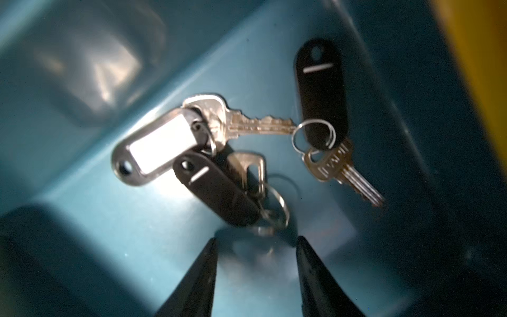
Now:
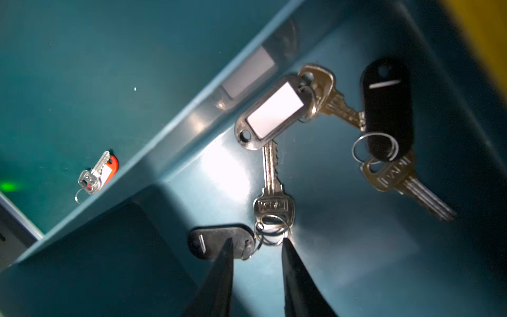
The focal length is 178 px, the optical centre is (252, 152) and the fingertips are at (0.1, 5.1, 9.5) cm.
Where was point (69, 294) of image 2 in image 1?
out of view
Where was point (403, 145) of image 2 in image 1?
[339, 132]
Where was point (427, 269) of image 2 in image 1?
[361, 253]
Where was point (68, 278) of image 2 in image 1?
out of view
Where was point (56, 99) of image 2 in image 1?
out of view
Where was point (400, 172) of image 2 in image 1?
[339, 160]
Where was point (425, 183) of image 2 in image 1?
[360, 171]
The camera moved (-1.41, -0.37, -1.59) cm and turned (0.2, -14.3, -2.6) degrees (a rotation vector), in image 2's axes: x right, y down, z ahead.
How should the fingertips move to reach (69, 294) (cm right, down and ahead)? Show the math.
Match in image 1: out of view, so can't triangulate
Depth by eye: about 7.7 cm
Right of the camera: about -8.0 cm
Down from the camera: about 5.8 cm
From the fingertips = (right, down, depth) - fingertips = (-8.0, 5.8, 7.7) - (0.1, 5.1, 9.5) = (-8.1, 0.7, -1.8) cm
Is that point where the fingertips would close? no
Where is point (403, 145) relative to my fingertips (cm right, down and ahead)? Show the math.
Match in image 1: (339, 132)
Lens distortion: small
With the camera's turn undone = (339, 132) rotated by (-0.2, 14.3, 2.6) degrees = (404, 135)
Disparity in y = 135 - 145 = -10 px
Pixels from centre = 135 - 152 = -17 px
Depth = (focal length * move down - pixels from centre * move ahead) / disparity = (178 * (-0.37) - (-17) * (-1.59)) / (-10) = (-65.86 - 27.03) / (-10) = -92.89 / (-10) = 9.3 cm
Right of the camera = (x - centre x) * depth / focal length = (403 - 252) * 9.3 / 178 = 7.9 cm
Down from the camera = (y - centre y) * depth / focal length = (145 - 152) * 9.3 / 178 = -0.4 cm
From the fingertips = (right, down, depth) - fingertips = (7.9, -0.4, 9.3) - (0.1, 5.1, 9.5) = (7.8, -5.5, -0.2) cm
Is that point where the fingertips would close? no
